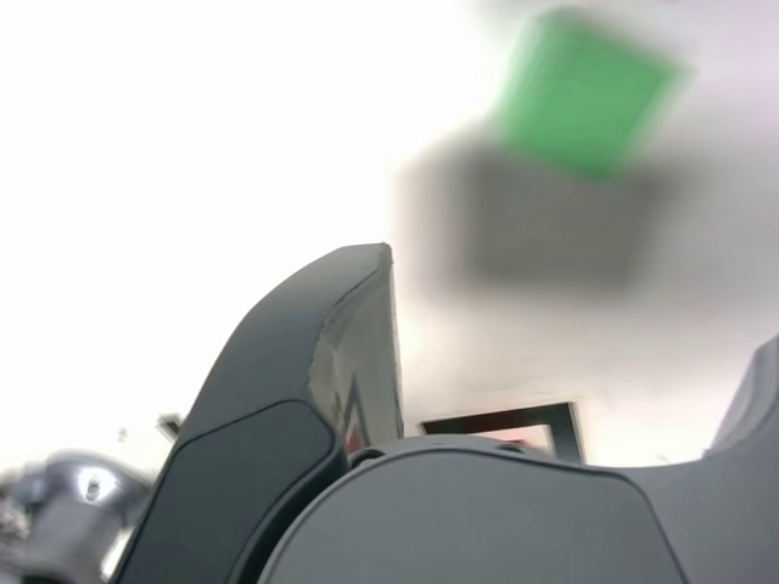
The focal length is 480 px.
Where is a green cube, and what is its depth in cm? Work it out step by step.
Pixel: (582, 97)
Endpoints: (524, 68), (641, 130)
Apparent size = sqrt((641 - 524)**2 + (130 - 68)**2) = 132 px
True size ~ 5.4 cm
Distance from the camera = focal length * true size / apparent size = 480 * 5.4 / 132 = 19.6 cm
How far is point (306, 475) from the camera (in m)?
0.06
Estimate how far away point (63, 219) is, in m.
0.25
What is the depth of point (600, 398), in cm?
28.0
